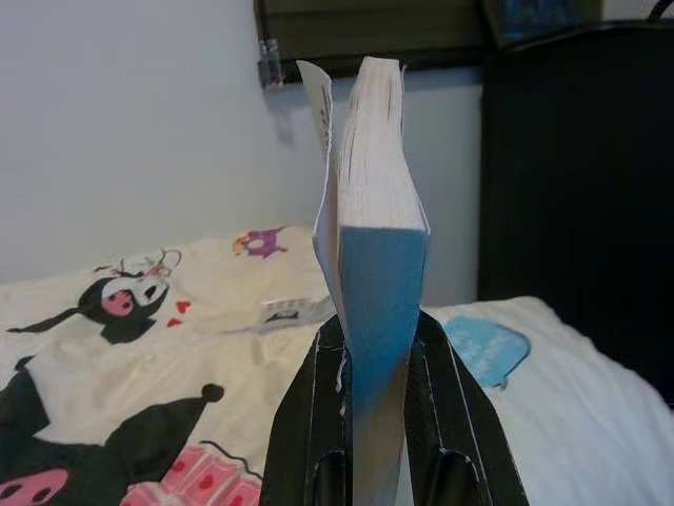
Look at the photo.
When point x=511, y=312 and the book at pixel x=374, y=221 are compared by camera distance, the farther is point x=511, y=312.
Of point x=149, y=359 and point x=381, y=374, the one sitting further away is point x=149, y=359.
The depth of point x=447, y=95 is 95.1 cm.
